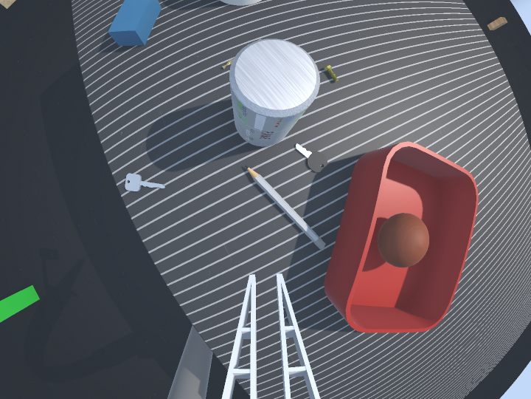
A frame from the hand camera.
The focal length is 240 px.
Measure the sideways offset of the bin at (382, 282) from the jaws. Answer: 16.4 cm to the right or so.
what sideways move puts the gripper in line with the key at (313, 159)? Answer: For the key at (313, 159): 6.2 cm to the right.
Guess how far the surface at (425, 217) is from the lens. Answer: Roughly 29.7 cm from the viewpoint.
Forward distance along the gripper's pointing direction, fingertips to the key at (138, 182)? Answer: 15.6 cm ahead.
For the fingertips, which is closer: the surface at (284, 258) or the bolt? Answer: The closer one is the surface at (284, 258).
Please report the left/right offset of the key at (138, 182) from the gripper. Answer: It's 14.8 cm to the left.
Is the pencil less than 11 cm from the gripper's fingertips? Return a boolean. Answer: false
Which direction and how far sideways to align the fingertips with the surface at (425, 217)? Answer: 23.7 cm to the right.
